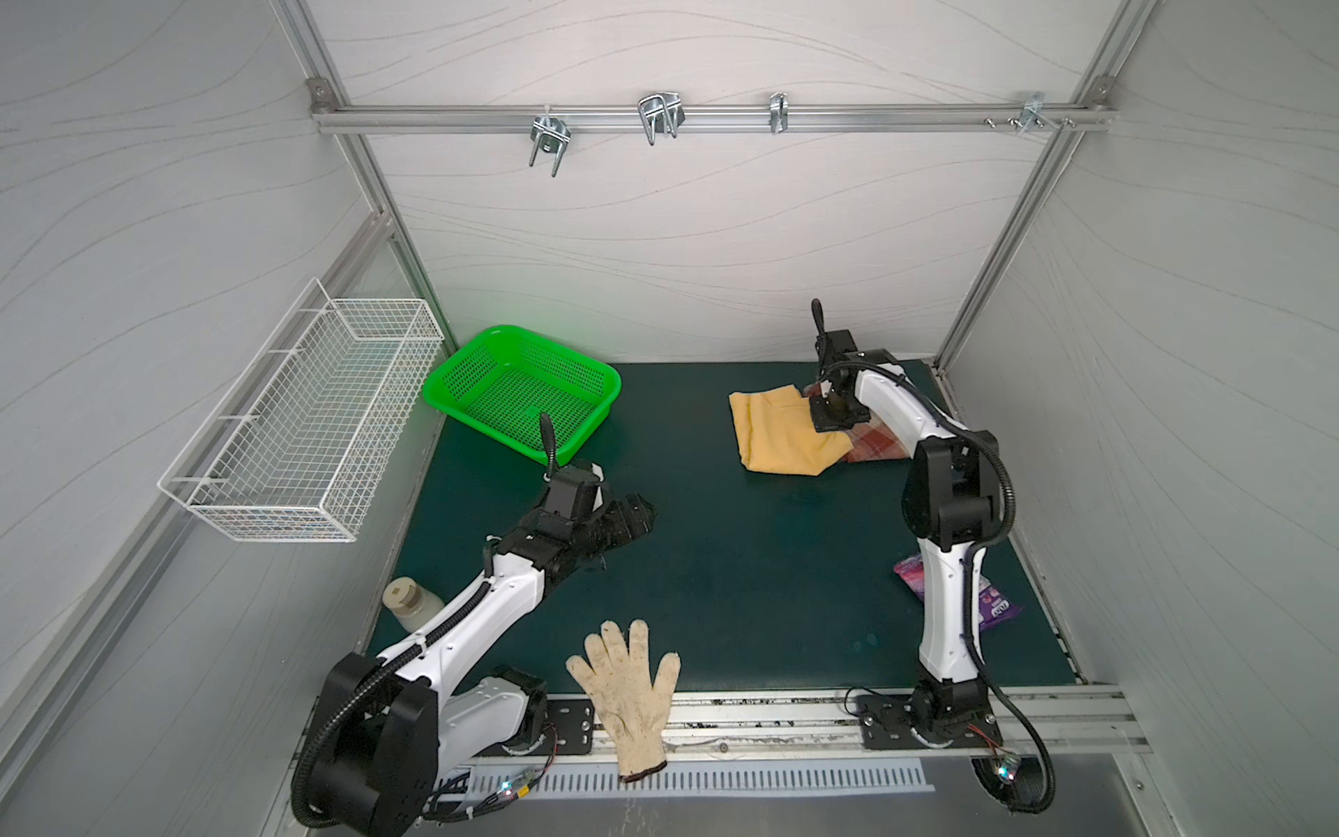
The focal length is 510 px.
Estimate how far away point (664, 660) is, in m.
0.810
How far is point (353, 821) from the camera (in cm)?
39.4
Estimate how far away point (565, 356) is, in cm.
114.3
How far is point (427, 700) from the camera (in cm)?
41.1
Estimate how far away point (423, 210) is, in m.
0.968
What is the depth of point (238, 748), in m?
0.637
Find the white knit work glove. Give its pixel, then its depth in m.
(633, 703), 0.767 m
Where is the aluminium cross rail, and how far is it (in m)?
(326, 118), 0.785 m
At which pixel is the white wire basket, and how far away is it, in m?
(285, 450), 0.683 m
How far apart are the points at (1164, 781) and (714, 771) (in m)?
0.638
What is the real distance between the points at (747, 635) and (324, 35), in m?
1.134
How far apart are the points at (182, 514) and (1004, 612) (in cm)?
113.3
